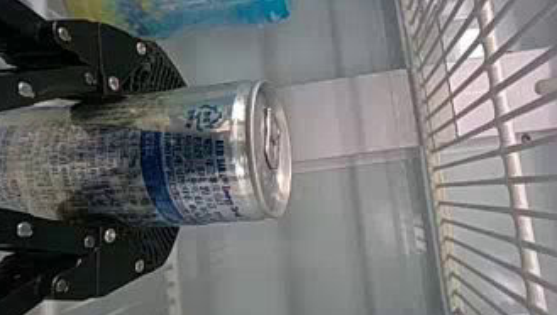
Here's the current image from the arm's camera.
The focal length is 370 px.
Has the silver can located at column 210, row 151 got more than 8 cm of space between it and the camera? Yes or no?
yes
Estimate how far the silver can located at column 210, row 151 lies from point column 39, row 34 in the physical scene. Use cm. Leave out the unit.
6.1
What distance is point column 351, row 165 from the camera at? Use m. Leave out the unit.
0.391
